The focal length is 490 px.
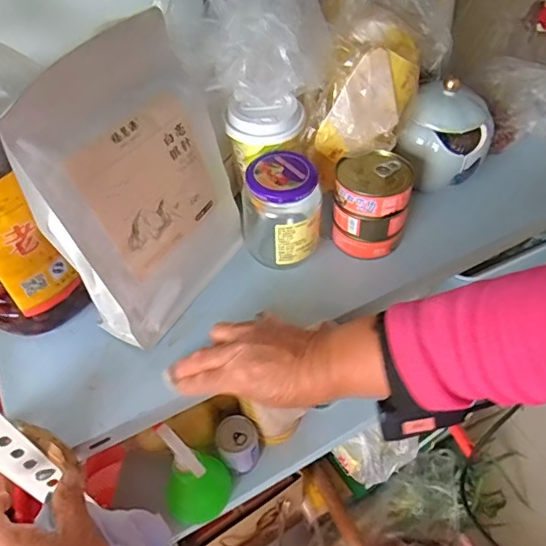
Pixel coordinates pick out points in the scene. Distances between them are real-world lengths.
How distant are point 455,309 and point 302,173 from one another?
0.674 feet

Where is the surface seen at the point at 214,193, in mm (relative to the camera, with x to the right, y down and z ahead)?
(-61, -82, 509)

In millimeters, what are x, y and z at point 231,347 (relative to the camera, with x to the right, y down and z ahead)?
(-36, 65, 429)

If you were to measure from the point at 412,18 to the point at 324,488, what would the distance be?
2.929 ft

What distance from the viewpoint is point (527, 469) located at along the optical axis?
124.0 cm

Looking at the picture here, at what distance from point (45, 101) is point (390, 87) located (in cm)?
33.6

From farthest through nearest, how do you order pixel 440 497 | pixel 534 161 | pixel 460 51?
1. pixel 440 497
2. pixel 460 51
3. pixel 534 161

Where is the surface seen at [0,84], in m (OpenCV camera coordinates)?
(-0.244, -0.169, 0.445)

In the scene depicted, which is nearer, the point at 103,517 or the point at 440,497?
the point at 103,517

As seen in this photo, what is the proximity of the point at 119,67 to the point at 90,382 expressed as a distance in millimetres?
288

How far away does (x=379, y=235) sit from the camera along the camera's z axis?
21.21 inches

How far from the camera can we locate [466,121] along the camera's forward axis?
22.02 inches

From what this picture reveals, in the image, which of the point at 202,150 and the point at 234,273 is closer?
the point at 202,150

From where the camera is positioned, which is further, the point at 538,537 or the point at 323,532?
the point at 538,537

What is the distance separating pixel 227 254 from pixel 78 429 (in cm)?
23.0

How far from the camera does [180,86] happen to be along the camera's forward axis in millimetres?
447

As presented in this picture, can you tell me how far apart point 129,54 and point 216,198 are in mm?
160

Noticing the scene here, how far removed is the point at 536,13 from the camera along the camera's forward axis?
2.444 feet

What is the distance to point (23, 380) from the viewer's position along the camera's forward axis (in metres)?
0.477

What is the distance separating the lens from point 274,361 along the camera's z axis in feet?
1.368

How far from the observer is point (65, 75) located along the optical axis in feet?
1.201

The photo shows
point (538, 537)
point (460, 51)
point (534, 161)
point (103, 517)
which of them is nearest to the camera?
point (103, 517)

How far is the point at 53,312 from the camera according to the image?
494 millimetres
